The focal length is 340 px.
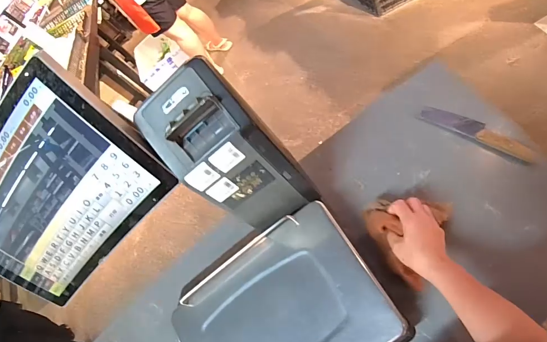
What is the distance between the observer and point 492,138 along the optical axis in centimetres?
56.0

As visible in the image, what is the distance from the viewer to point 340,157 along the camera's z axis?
69.3 centimetres

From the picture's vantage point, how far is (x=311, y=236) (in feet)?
1.76

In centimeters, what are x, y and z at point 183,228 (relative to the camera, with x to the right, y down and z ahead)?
(-47.8, 28.7, 175.2)

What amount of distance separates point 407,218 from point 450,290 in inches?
5.11

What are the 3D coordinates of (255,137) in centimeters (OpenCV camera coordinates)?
(-2.3, -4.2, 42.4)

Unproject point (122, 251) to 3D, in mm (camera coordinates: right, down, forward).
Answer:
(-908, 434, 1855)

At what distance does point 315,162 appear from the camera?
70.6 centimetres

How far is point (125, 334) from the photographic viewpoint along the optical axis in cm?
75.5

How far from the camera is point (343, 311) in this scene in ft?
1.49

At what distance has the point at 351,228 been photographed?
592 millimetres

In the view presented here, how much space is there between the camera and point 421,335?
0.47 m

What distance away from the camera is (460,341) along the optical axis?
43.7 cm

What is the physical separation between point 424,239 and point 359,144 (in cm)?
29.5
